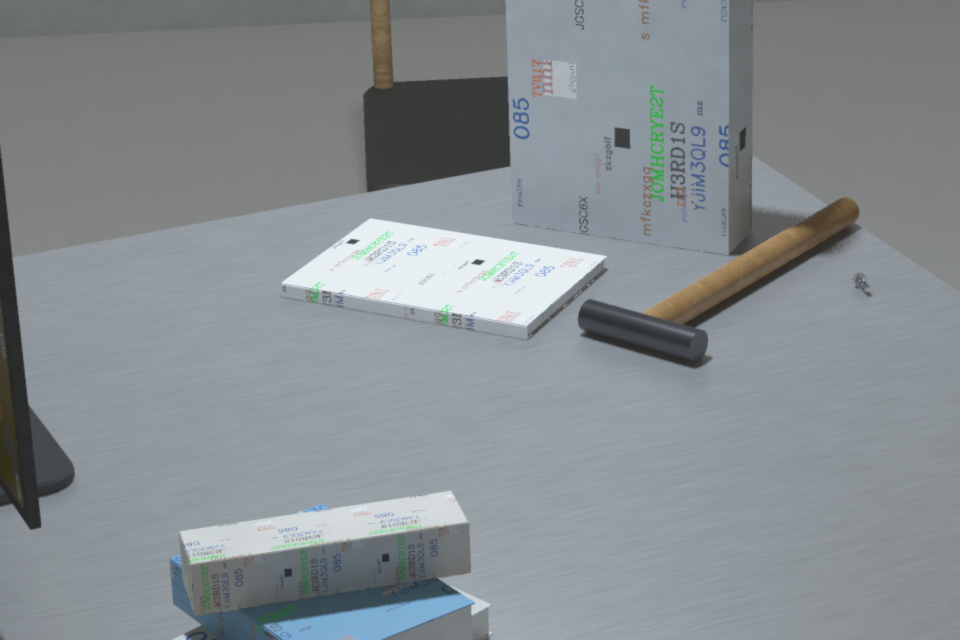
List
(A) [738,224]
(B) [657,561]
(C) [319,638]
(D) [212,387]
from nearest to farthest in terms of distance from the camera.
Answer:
(C) [319,638], (B) [657,561], (D) [212,387], (A) [738,224]

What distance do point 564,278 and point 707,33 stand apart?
23.8 centimetres

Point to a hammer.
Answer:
[712,289]

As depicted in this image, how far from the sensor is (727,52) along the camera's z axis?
2.376 meters

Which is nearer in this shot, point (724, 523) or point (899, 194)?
point (724, 523)

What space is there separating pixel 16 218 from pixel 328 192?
1.765ft

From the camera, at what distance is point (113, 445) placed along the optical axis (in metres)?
2.150

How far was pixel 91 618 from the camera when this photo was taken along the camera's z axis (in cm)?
191.0

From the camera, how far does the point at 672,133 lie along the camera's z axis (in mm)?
2428

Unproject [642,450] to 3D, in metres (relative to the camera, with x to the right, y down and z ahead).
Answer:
(0.121, 0.098, 2.113)

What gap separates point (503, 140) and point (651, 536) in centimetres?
185.6

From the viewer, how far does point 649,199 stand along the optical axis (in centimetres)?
246.3

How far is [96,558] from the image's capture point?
198.7cm

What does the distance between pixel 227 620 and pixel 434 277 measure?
63.4cm

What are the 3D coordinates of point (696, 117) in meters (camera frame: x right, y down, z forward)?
(0.185, -0.173, 2.412)

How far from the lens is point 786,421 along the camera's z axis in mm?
2150

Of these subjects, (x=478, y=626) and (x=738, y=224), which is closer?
(x=478, y=626)

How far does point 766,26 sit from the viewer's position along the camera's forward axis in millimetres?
5676
